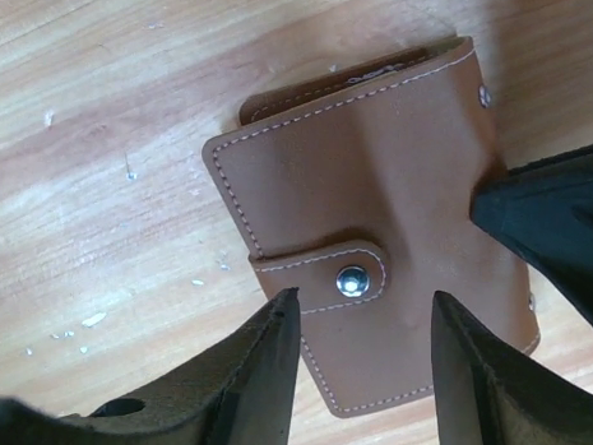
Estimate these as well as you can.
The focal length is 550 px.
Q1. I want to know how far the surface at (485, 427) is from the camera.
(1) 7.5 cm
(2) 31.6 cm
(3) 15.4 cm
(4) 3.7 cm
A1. 1

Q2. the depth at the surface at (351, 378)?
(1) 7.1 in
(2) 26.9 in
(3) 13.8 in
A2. 1

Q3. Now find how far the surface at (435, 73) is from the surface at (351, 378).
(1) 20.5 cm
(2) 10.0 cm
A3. 2

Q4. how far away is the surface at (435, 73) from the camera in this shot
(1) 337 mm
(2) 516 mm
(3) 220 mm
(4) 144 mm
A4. 4

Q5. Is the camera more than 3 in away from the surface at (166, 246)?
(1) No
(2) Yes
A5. 2

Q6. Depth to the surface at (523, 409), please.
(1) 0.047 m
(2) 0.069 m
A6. 2

